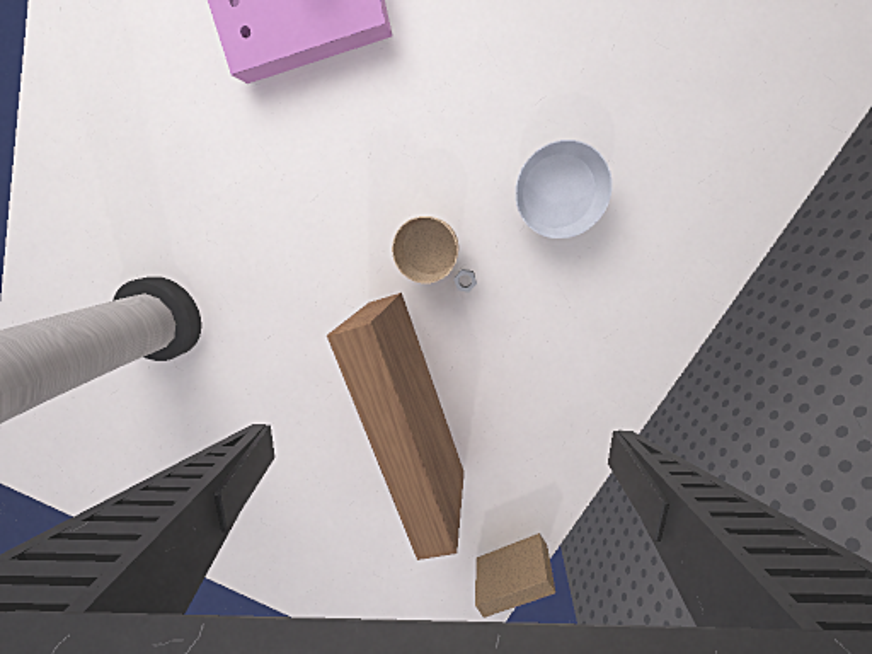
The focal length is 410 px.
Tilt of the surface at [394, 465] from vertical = 90°
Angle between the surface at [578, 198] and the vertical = 90°
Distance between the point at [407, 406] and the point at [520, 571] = 0.248 m
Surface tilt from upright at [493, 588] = 1°
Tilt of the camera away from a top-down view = 18°
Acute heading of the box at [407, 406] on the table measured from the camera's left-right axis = 72°
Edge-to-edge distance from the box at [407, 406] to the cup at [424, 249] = 0.026 m
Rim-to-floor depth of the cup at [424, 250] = 0.037 m
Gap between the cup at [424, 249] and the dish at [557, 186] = 0.056 m
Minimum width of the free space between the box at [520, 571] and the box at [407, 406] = 0.108 m
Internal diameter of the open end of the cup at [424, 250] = 0.055 m
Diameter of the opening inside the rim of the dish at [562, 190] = 0.075 m
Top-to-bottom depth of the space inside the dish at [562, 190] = 0.022 m
